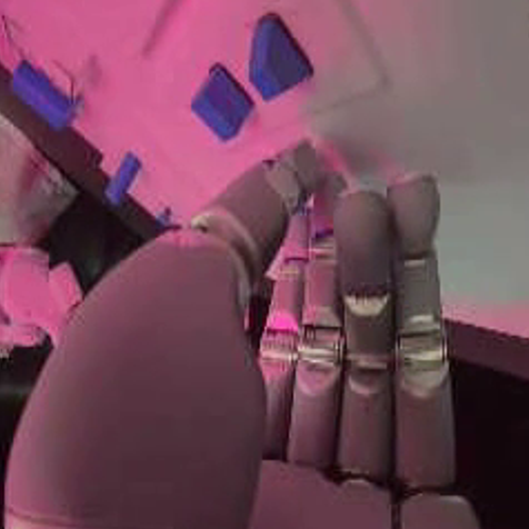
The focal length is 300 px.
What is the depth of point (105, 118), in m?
0.23
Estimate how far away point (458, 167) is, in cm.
9.3
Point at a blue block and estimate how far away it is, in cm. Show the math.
Position in the image: (276, 61)
Endpoints: (253, 31), (290, 86)
Size in the image = √((290 − 253)² + (86 − 31)²) = 66 px
True size ≈ 2.0 cm
Depth = focal length × true size ÷ size in the image = 300 × 2.0 ÷ 66 = 9.1 cm
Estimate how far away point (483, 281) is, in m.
0.13
